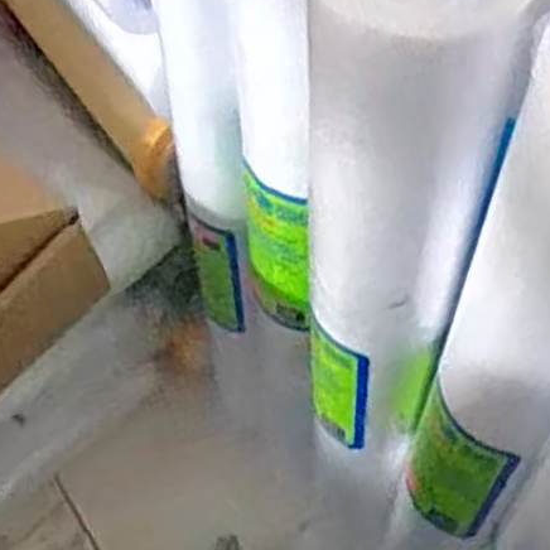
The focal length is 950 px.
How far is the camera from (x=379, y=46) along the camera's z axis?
0.757 feet

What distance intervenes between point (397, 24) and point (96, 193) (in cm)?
36.6

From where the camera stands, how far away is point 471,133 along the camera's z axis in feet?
0.846

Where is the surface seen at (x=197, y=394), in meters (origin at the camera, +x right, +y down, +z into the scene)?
(-0.057, 0.088, 0.703)

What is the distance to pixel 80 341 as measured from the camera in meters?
0.626

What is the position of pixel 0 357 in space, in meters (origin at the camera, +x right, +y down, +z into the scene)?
(-0.136, 0.041, 0.480)

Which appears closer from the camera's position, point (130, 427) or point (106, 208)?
point (106, 208)

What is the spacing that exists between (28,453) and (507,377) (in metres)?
0.415

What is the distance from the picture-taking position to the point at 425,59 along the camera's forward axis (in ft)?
0.760

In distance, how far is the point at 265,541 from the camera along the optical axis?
674 millimetres

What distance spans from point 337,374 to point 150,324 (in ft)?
1.010

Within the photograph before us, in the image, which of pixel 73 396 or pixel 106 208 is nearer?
pixel 106 208

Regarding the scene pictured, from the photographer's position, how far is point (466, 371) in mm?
337

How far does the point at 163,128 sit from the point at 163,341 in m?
0.241

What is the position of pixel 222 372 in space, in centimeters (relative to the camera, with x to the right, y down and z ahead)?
(-3.8, 7.1, 69.3)

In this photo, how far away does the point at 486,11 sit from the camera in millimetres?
227

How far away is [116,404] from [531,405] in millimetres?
443

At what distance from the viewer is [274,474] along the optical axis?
0.682 metres

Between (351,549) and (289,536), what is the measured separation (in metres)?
0.046

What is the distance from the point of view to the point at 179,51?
42.6cm
